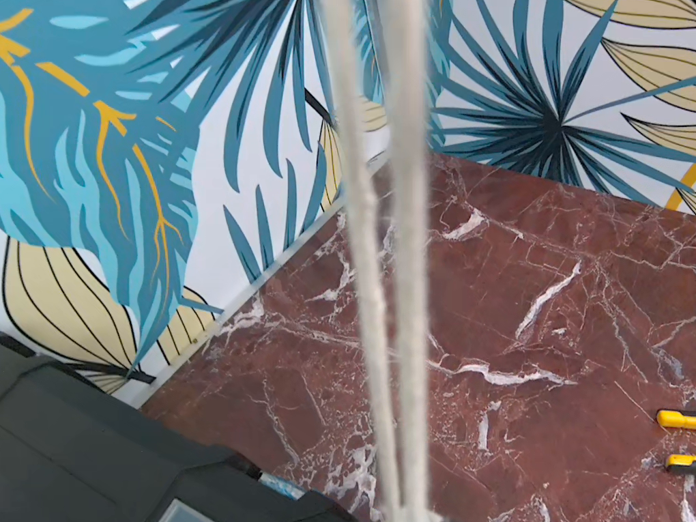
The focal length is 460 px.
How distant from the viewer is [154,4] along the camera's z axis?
19.21 inches

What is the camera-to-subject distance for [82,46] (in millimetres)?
454

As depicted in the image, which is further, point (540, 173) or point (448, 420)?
point (540, 173)

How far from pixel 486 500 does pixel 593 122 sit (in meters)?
0.481

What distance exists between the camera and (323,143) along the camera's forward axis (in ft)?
2.313

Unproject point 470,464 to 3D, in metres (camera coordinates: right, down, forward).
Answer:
(0.112, 0.171, 0.393)

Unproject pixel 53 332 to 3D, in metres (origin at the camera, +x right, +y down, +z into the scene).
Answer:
(-0.289, 0.069, 0.495)

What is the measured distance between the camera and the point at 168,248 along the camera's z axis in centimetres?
56.4

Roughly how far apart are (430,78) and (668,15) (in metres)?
0.338

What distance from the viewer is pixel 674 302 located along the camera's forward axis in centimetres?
44.4

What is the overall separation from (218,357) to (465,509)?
1.072 ft

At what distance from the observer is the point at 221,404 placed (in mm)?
513

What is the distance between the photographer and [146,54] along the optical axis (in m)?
0.494

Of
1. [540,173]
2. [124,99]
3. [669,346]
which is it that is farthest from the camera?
[540,173]

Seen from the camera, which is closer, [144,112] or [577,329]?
[577,329]

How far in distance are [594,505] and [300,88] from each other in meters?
0.569

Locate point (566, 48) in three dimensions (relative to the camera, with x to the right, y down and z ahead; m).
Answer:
(0.278, -0.251, 0.561)

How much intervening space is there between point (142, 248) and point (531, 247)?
455mm

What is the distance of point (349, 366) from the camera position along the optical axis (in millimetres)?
501

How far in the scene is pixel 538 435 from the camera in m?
0.394

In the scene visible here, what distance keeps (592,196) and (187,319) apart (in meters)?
0.548

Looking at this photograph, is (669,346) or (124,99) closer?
(669,346)

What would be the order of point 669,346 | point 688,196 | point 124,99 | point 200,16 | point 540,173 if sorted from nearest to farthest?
point 669,346 → point 124,99 → point 200,16 → point 688,196 → point 540,173
